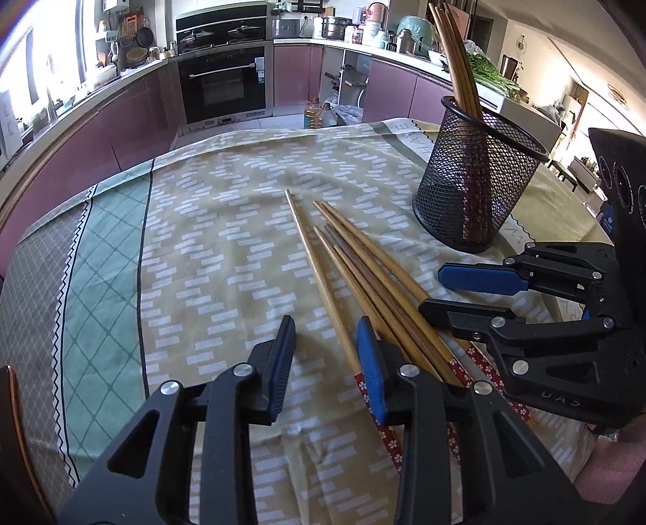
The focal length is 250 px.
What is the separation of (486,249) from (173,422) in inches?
8.76

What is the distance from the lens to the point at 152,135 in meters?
1.124

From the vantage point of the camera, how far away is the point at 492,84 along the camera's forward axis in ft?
1.682

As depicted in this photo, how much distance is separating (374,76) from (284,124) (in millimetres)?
1099

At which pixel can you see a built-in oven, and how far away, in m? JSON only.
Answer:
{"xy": [222, 85], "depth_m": 1.614}

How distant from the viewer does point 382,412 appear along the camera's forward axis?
62mm

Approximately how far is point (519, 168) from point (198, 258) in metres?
0.215

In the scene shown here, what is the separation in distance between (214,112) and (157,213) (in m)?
2.247

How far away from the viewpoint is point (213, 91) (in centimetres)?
162.1

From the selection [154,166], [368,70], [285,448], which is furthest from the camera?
[368,70]

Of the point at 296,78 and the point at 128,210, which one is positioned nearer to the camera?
the point at 128,210

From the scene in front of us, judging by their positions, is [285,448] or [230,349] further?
[230,349]

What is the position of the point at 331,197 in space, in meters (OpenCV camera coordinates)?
(0.005, -0.051, 0.195)

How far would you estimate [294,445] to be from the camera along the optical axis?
0.090m

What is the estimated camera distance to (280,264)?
5.98 inches

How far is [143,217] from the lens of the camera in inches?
6.60

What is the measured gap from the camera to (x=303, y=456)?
8.7 centimetres

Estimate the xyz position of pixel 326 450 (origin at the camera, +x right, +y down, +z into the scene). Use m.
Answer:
(0.000, 0.087, 0.090)

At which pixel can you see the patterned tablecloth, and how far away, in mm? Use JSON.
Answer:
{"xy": [210, 259], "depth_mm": 149}
